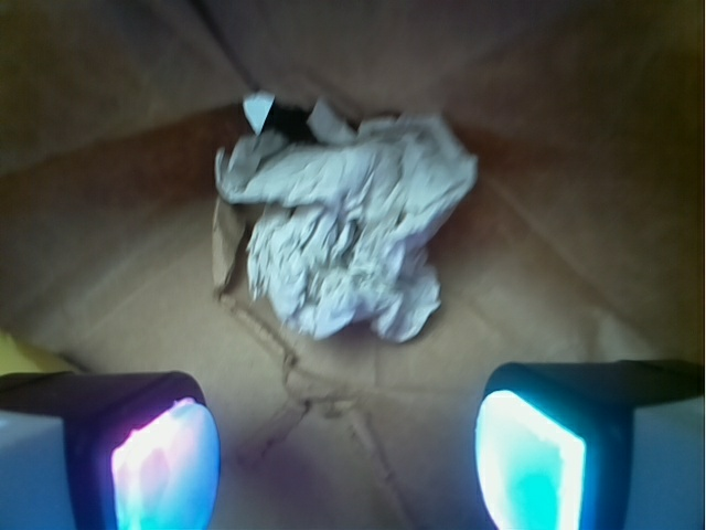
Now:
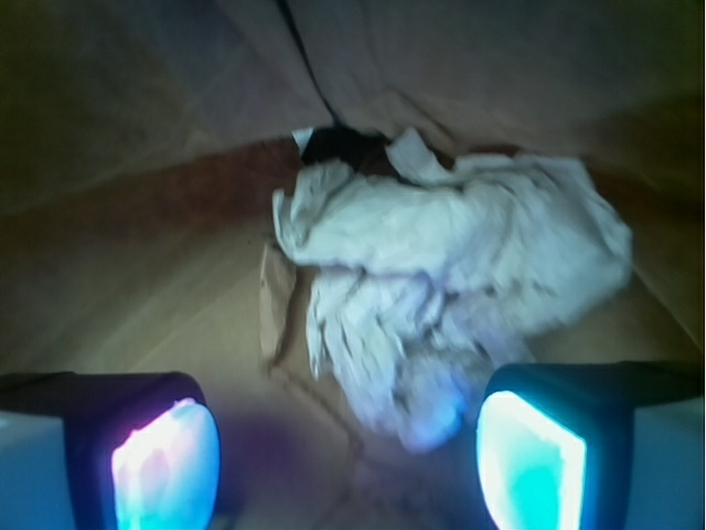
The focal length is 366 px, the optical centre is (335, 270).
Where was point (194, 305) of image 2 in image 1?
[164, 260]
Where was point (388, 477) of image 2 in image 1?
[318, 384]
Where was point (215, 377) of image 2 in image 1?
[179, 313]
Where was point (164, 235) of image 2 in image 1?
[141, 204]
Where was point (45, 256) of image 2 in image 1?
[43, 217]
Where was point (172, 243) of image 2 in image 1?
[148, 211]
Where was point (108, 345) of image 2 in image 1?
[91, 294]
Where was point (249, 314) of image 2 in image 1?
[209, 264]
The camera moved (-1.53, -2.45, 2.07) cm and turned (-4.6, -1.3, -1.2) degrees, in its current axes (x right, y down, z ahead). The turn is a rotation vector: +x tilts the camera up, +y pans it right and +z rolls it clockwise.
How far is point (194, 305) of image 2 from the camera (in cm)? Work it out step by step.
Same point in image 1: (164, 260)
Lens distortion: small
Without the rotation = (164, 260) rotated by (4.6, 1.3, 1.2) degrees = (174, 227)
Disparity in y = 227 - 305 = -78 px
Pixels from centre = 227 - 270 = -43 px
Depth = (focal length * move down - pixels from centre * move ahead) / disparity = (366 * (-2.45) - (-43) * 2.07) / (-78) = (-896.7 - (-89.01)) / (-78) = -807.69 / (-78) = 10.4 cm
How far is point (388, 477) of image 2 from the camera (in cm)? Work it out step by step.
Same point in image 1: (318, 384)
Lens distortion: small
Without the rotation = (318, 384) rotated by (4.6, 1.3, 1.2) degrees = (325, 352)
Disparity in y = 352 - 477 = -125 px
Pixels from centre = 352 - 270 = 82 px
Depth = (focal length * move down - pixels from centre * move ahead) / disparity = (366 * (-2.45) - 82 * 2.07) / (-125) = (-896.7 - 169.74) / (-125) = -1066.44 / (-125) = 8.5 cm
